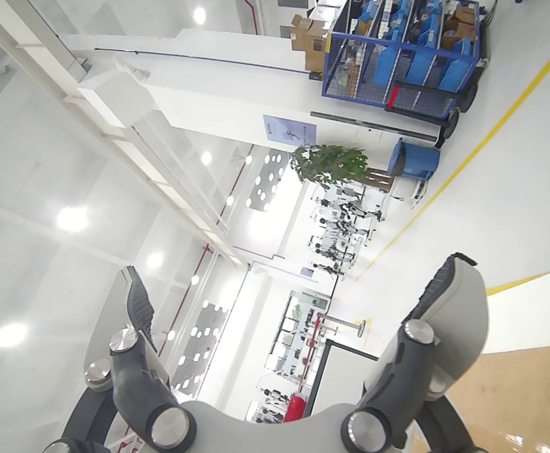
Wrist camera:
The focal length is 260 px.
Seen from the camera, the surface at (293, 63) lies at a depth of 4.10 metres.
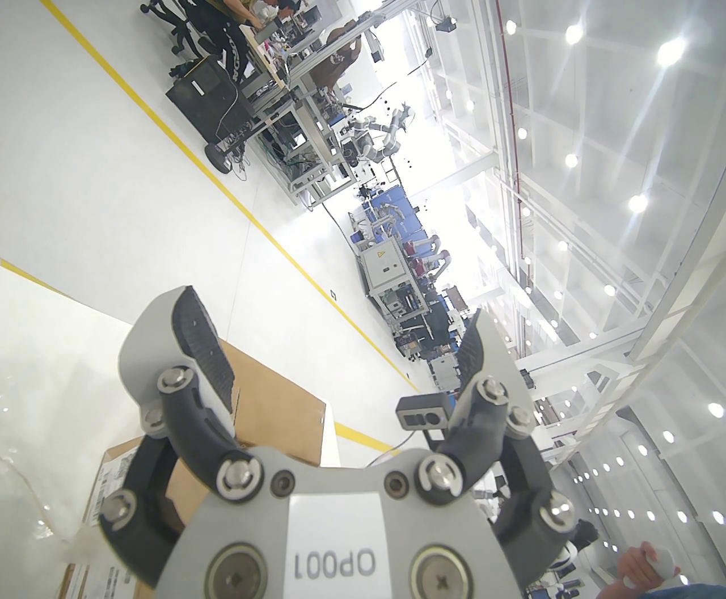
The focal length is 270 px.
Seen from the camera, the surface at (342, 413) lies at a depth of 2.30 metres.
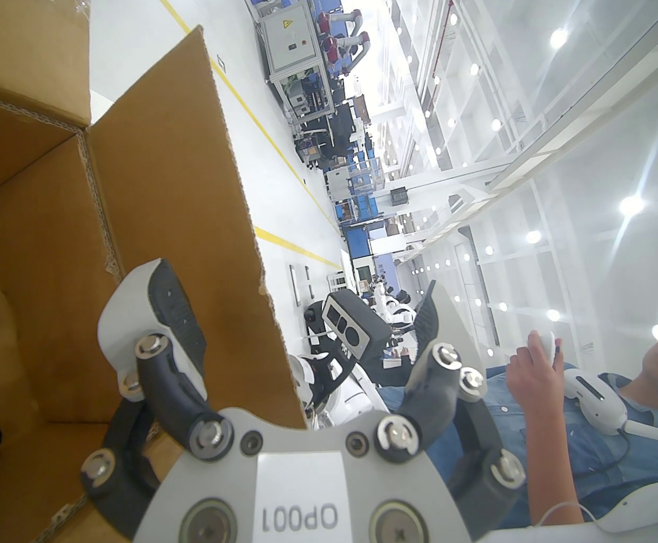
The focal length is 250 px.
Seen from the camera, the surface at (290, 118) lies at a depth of 4.41 metres.
